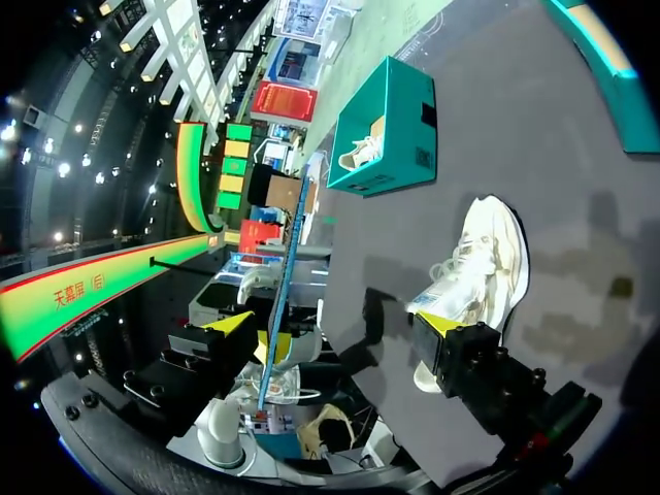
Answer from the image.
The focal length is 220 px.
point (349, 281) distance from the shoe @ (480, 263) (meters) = 0.60
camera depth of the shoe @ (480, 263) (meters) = 0.22
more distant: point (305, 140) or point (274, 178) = point (305, 140)
